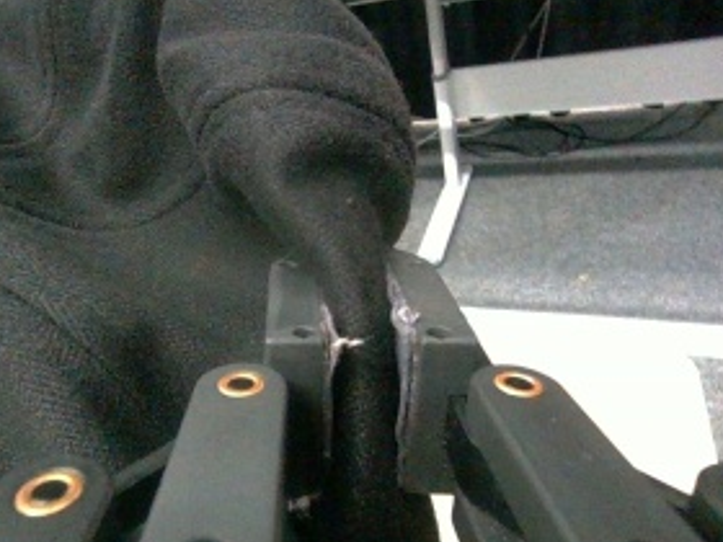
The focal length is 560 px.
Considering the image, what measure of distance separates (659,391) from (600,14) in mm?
1491

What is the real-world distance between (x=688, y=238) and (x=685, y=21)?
0.62 metres

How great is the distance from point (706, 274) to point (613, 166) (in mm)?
517

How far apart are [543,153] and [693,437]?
1.57 m

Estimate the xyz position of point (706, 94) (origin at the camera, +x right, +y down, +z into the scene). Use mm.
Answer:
(824, -428, 1464)

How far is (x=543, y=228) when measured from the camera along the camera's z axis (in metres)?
1.57

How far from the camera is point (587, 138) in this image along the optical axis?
189.8 cm

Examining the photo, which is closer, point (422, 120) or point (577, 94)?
point (577, 94)

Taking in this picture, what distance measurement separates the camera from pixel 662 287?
1321 mm

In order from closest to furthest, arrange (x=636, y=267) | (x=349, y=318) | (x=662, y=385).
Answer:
1. (x=349, y=318)
2. (x=662, y=385)
3. (x=636, y=267)

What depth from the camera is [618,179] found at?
5.502 feet

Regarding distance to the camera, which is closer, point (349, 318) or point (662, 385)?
point (349, 318)

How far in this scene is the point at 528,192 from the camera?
5.645 ft

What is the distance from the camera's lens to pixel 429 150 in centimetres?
205.0

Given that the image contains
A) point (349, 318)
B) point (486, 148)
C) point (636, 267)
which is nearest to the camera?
point (349, 318)

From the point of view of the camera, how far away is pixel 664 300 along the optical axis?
1289 mm

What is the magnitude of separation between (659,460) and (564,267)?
1.07 meters

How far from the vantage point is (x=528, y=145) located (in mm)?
1922

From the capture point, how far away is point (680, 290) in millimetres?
1307

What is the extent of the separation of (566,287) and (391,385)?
53.90 inches

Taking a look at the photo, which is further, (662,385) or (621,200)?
(621,200)

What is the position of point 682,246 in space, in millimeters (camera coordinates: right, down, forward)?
(744, -57, 1411)

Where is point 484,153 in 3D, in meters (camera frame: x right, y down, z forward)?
(0.402, -0.393, 1.943)
